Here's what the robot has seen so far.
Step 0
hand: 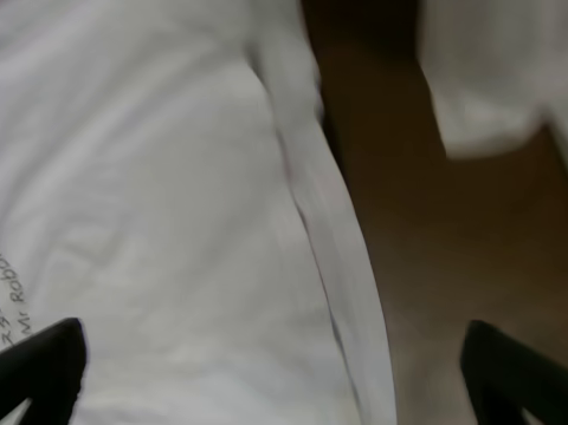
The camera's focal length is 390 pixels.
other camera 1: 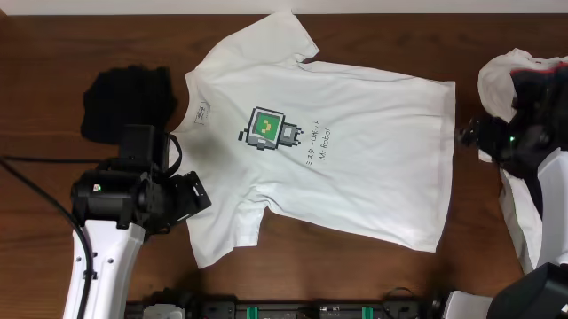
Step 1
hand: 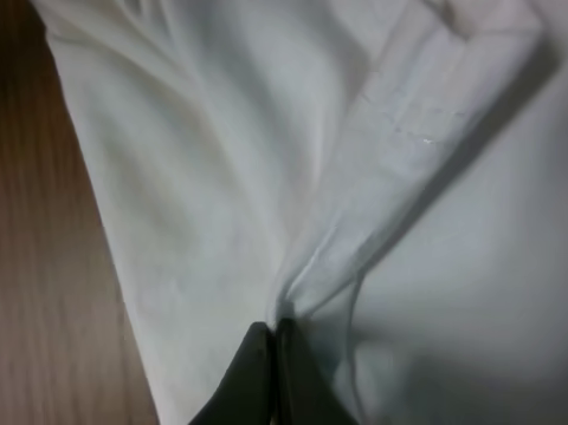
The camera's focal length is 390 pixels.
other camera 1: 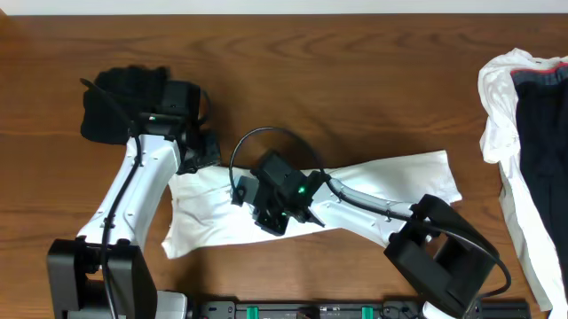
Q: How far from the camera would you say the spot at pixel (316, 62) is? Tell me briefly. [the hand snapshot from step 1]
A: Estimated at 11.8 cm.
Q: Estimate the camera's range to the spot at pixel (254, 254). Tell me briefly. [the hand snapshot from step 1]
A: I'd say 11.6 cm.
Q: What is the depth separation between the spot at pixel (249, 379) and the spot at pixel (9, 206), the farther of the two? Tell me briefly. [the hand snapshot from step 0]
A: The spot at pixel (9, 206) is 4.6 cm farther back.
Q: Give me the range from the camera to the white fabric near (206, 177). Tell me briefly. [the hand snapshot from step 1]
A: Roughly 12.2 cm.
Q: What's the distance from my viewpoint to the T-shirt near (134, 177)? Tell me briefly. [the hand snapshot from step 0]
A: That's 27.7 cm.
